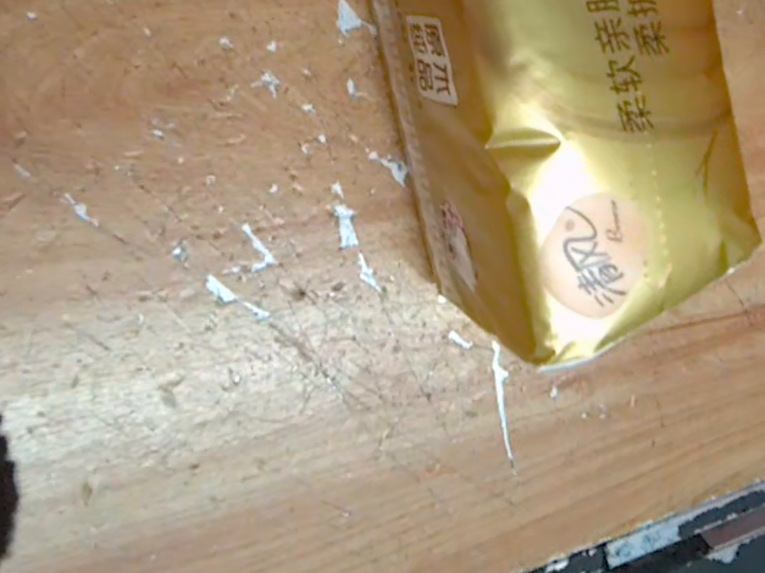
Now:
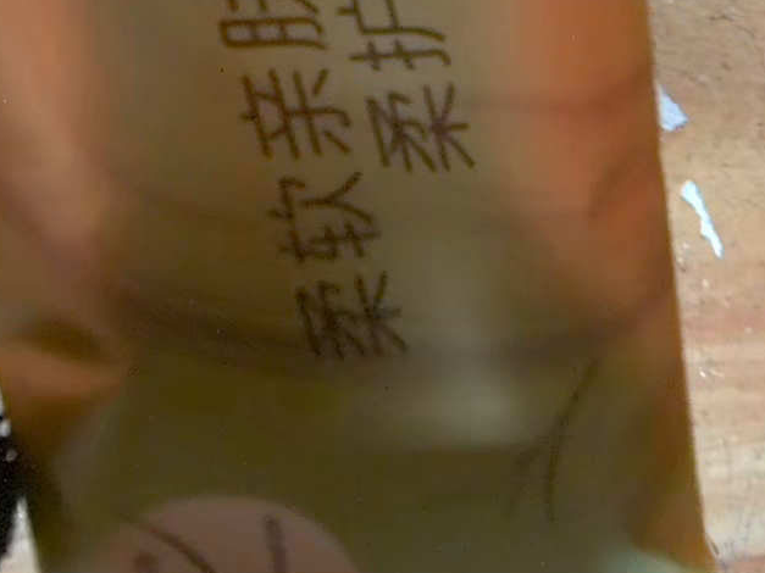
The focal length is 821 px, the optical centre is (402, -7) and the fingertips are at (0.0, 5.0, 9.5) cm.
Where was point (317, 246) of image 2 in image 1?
[622, 86]
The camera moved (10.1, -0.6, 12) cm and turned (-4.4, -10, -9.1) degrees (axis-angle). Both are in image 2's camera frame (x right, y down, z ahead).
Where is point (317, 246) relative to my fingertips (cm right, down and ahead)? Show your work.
Same point in image 1: (622, 86)
Lens distortion: small
Without the rotation = (622, 86) rotated by (4.4, 10, 9.1) degrees = (768, 74)
Disparity in x = 768 - 317 = 451 px
Pixels from centre = 768 - 402 = 366 px
Depth = (focal length * move right - pixels from centre * move ahead) / disparity = (821 * 10.1 - 366 * 12) / 451 = (8292.1 - 4392) / 451 = 3900.1 / 451 = 8.6 cm
Right of the camera: about -0.9 cm
Down from the camera: about 2.5 cm
From the fingertips = (right, down, depth) - fingertips = (-0.9, 2.5, 8.6) - (0.0, 5.0, 9.5) = (-0.9, -2.5, -0.9) cm
Between the fingers? no
